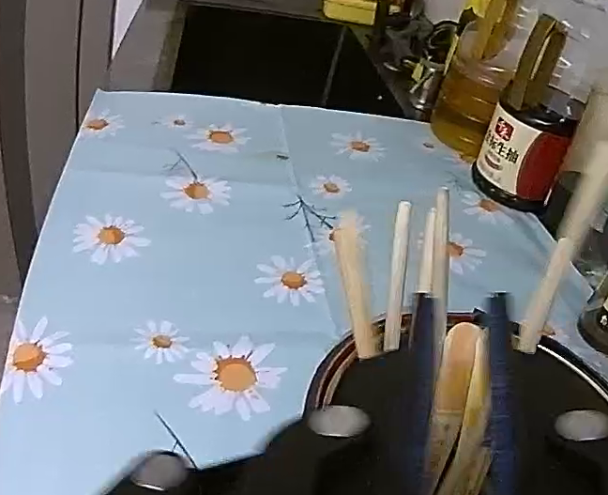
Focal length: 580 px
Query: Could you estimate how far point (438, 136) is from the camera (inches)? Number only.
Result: 27.0
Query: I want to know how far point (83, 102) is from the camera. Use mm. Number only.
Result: 1155
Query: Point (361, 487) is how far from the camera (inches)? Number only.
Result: 3.0
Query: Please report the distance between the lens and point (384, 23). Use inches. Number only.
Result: 37.5
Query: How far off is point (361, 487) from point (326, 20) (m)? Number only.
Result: 1.039
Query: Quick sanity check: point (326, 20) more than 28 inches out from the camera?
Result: Yes
